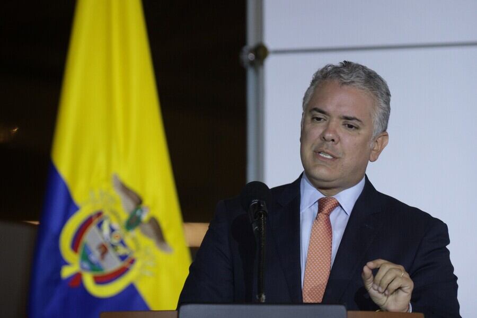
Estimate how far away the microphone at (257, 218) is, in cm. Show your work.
Opposite edges: (256, 181), (256, 300)
Actual span across the view ≈ 20.2 cm
Span in pixels = 300 - 181 = 119 px
Focal length ≈ 2730 px
Depth = focal length · actual span / span in pixels = 2730 · 20.2 / 119 = 463.4 cm
